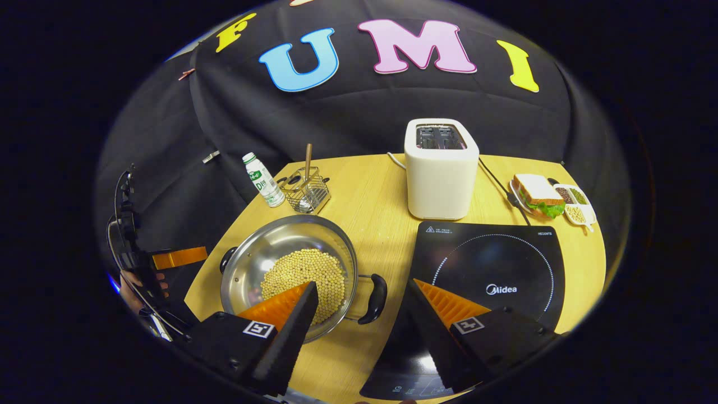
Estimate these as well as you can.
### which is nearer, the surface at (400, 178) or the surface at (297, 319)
The surface at (297, 319)

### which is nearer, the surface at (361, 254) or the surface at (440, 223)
The surface at (440, 223)

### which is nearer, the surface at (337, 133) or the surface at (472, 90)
The surface at (472, 90)

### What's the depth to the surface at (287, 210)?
545 mm

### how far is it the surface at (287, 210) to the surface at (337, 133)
419 mm

